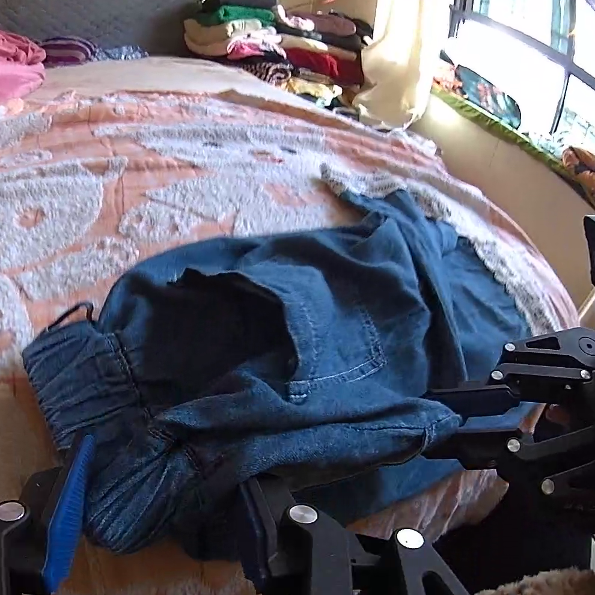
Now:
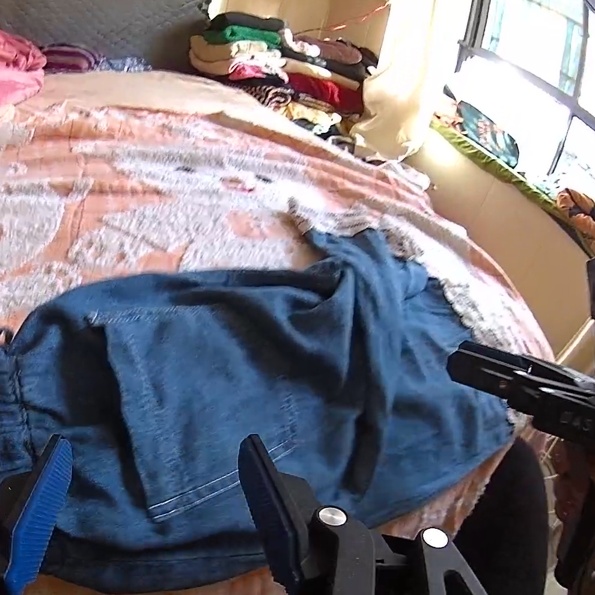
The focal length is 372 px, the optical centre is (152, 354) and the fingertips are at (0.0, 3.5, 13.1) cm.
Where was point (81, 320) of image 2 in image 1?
[167, 289]
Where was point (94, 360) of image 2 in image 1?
[190, 327]
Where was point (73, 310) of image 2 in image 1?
[155, 279]
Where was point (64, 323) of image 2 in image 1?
[150, 292]
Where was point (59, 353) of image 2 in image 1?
[153, 323]
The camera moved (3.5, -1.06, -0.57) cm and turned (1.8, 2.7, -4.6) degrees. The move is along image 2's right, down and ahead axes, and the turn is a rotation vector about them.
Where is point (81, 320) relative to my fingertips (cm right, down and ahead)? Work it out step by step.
Match in image 1: (167, 289)
Lens distortion: small
Corrected for the turn = (167, 289) rotated by (-1.8, -2.7, 4.6) degrees = (154, 302)
Parallax in x = 154 − 81 = 73 px
Pixels from centre = 154 − 152 = 2 px
Depth = (focal length × move right − pixels from centre × move ahead) ÷ parallax = (372 × 3.5 − 2 × (-0.57)) ÷ 73 = (1302 − (-1.14)) ÷ 73 = 1303.14 ÷ 73 = 17.9 cm
Right of the camera = (x − centre x) × depth ÷ focal length = (81 − 152) × 17.9 ÷ 372 = -3.4 cm
Down from the camera = (y − centre y) × depth ÷ focal length = (320 − 354) × 17.9 ÷ 372 = -1.6 cm
Offset = (right, down, depth) − fingertips = (-3.4, -1.6, 17.9) − (0.0, 3.5, 13.1) = (-3.4, -5.1, 4.8) cm
Between the fingers? no
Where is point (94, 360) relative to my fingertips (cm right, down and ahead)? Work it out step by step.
Match in image 1: (190, 327)
Lens distortion: small
Corrected for the turn = (190, 327) rotated by (-1.8, -2.7, 4.6) degrees = (174, 341)
Parallax in x = 174 − 94 = 80 px
Pixels from centre = 174 − 152 = 22 px
Depth = (focal length × move right − pixels from centre × move ahead) ÷ parallax = (372 × 3.5 − 22 × (-0.57)) ÷ 80 = (1302 − (-12.54)) ÷ 80 = 1314.54 ÷ 80 = 16.4 cm
Right of the camera = (x − centre x) × depth ÷ focal length = (94 − 152) × 16.4 ÷ 372 = -2.6 cm
Down from the camera = (y − centre y) × depth ÷ focal length = (360 − 354) × 16.4 ÷ 372 = 0.3 cm
Offset = (right, down, depth) − fingertips = (-2.6, 0.3, 16.4) − (0.0, 3.5, 13.1) = (-2.6, -3.2, 3.3) cm
Between the fingers? no
